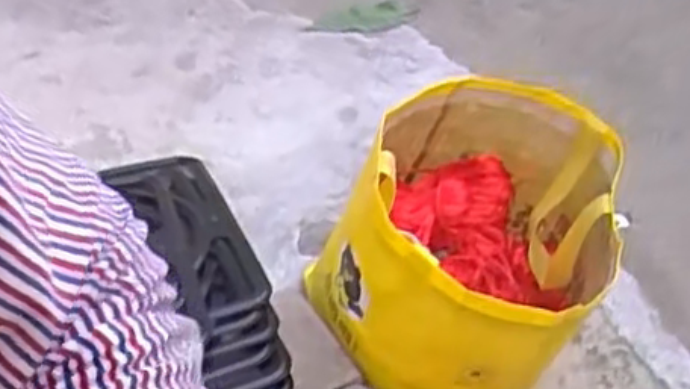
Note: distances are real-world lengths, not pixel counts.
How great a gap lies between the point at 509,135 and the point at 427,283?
26.6 centimetres

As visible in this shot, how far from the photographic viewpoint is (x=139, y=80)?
4.483 ft

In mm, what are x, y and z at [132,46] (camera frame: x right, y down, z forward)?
(-299, -209, 1373)

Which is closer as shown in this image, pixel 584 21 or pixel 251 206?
pixel 251 206

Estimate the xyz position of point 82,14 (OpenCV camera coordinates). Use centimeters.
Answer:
(-38.9, -26.7, 144.8)

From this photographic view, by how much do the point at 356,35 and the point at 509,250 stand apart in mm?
509

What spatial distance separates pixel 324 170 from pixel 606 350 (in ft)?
1.264

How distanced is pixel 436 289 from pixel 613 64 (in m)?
0.613

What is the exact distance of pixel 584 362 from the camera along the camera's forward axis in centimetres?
103.3

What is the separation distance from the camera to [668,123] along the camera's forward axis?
1239 mm

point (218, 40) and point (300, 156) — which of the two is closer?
point (300, 156)

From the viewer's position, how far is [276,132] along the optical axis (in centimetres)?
122.5

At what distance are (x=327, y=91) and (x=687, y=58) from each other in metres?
0.454

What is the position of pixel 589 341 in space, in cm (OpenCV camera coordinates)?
(26.4, 15.8, 104.7)

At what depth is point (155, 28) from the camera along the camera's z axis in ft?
4.460

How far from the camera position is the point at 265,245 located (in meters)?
1.065

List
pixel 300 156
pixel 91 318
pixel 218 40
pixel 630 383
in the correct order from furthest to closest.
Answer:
pixel 218 40 > pixel 300 156 > pixel 630 383 > pixel 91 318

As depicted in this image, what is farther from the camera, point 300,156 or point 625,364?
point 300,156

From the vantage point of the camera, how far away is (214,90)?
4.221ft

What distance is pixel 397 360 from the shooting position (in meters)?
0.834

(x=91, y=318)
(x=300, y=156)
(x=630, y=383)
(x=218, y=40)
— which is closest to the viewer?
(x=91, y=318)

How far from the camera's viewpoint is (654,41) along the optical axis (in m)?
1.254

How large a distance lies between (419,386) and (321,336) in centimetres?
11.2
